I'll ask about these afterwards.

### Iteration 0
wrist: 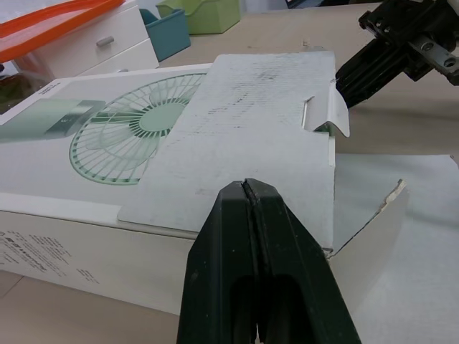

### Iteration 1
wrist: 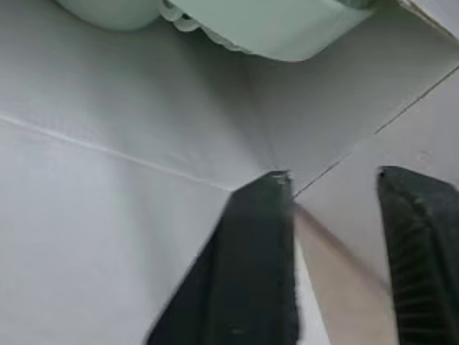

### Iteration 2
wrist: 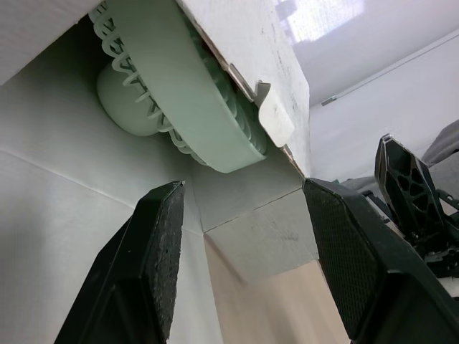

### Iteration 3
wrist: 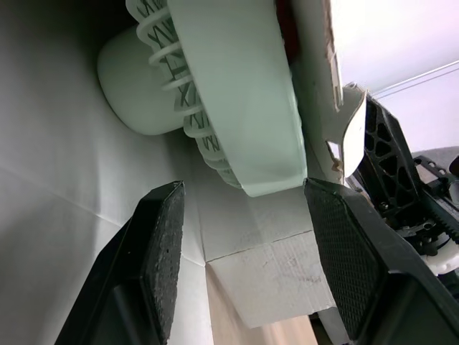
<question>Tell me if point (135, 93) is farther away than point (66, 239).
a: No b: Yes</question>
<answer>b</answer>
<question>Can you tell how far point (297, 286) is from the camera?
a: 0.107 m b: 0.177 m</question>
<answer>b</answer>
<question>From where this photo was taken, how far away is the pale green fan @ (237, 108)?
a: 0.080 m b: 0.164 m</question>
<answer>a</answer>
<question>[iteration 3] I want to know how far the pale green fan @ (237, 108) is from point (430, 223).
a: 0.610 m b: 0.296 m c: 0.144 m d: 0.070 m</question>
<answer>c</answer>
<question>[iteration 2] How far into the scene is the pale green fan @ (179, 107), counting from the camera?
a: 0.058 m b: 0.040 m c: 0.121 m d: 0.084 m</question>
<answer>c</answer>
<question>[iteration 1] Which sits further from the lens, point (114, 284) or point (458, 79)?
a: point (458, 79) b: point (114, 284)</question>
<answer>a</answer>
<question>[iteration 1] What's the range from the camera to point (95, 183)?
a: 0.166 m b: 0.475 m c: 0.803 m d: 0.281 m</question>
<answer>a</answer>
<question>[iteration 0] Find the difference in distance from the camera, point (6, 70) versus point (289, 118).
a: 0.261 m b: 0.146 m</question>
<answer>a</answer>
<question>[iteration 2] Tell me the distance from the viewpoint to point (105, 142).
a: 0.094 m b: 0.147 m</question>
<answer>b</answer>
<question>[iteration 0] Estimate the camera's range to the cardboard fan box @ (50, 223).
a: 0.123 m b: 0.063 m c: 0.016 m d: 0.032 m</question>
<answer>a</answer>
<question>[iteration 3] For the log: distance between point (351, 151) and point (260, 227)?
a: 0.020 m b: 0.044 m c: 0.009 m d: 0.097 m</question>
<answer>d</answer>
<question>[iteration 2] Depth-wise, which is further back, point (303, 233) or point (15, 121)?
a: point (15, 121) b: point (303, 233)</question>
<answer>b</answer>
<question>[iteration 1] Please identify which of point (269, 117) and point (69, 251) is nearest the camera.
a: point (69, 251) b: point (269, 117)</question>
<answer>a</answer>
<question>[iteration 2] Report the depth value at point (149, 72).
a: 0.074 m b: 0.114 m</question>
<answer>b</answer>
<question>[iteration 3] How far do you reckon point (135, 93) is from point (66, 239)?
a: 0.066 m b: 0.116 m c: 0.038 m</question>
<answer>a</answer>
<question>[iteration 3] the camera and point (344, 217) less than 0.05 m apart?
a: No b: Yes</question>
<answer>a</answer>
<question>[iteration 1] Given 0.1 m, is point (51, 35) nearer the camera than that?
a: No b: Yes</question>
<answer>a</answer>
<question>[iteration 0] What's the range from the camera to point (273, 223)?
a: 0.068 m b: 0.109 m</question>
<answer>a</answer>
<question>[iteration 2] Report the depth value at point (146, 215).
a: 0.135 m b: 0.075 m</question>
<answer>b</answer>
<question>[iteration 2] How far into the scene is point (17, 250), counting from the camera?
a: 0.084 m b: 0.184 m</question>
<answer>a</answer>
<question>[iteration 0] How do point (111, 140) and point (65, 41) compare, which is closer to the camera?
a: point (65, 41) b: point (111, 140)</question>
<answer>b</answer>
